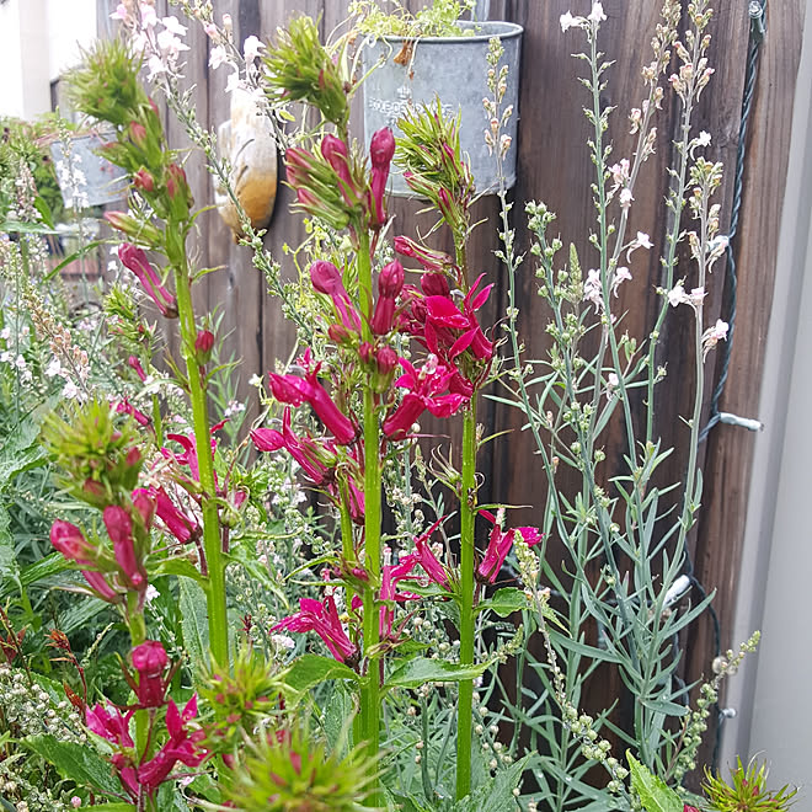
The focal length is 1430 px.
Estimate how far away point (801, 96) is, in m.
1.229
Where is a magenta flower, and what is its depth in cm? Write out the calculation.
Pixel: (174, 747)
Opposite edges: (149, 794), (196, 695)
Size in pixels = √((196 - 149)² + (794 - 695)²) = 110 px
Actual size ≈ 5.4 cm
Distance = focal length · actual size / size in pixels = 1430 · 5.4 / 110 = 70.2 cm
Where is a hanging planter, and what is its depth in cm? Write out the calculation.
Pixel: (448, 84)
Opposite edges: (364, 52), (517, 123)
Size in pixels = √((517 - 364)² + (123 - 52)²) = 169 px
Actual size ≈ 15.5 cm
Distance = focal length · actual size / size in pixels = 1430 · 15.5 / 169 = 131.2 cm
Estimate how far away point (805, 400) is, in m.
1.303
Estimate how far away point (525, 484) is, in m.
1.518
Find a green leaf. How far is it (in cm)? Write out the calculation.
Pixel: (432, 672)
Opposite edges: (389, 676), (490, 666)
Size in pixels = √((490 - 389)² + (676 - 666)²) = 101 px
Actual size ≈ 5.7 cm
Distance = focal length · actual size / size in pixels = 1430 · 5.7 / 101 = 80.7 cm
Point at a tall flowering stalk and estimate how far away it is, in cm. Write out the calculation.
Pixel: (466, 356)
Opposite edges: (437, 105), (466, 794)
Size in pixels = √((466 - 437)² + (794 - 105)²) = 690 px
Actual size ≈ 39.7 cm
Distance = focal length · actual size / size in pixels = 1430 · 39.7 / 690 = 82.3 cm
